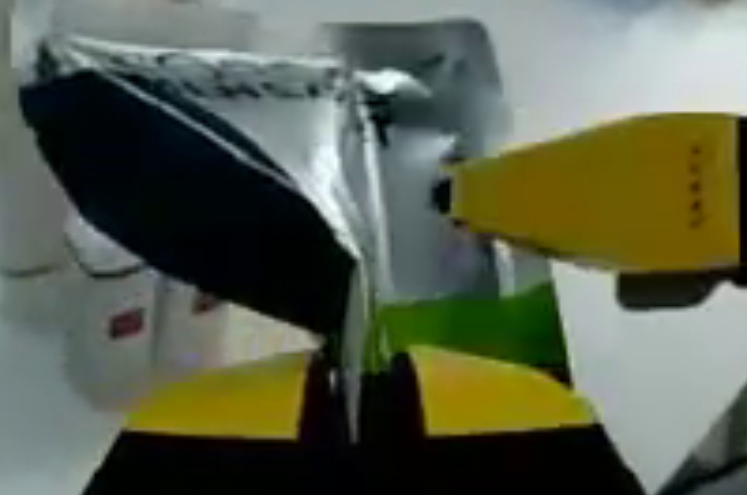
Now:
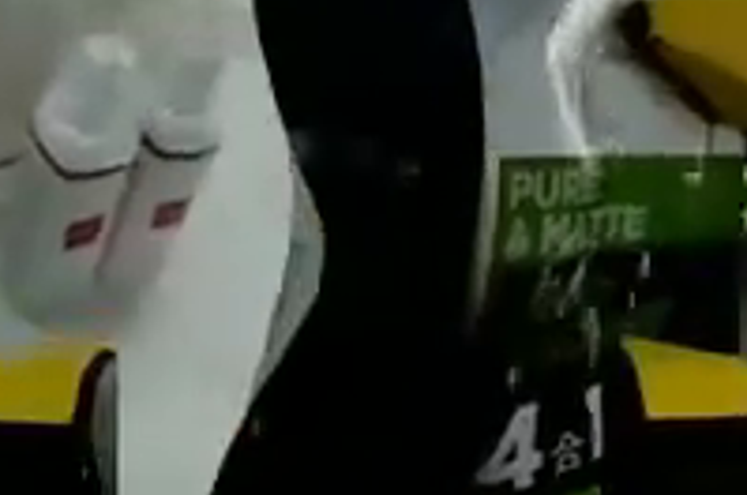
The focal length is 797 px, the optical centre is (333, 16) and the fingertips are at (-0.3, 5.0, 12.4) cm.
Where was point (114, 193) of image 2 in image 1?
[150, 286]
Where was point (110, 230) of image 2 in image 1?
[154, 318]
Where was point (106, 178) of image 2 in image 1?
[137, 274]
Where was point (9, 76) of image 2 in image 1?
[41, 192]
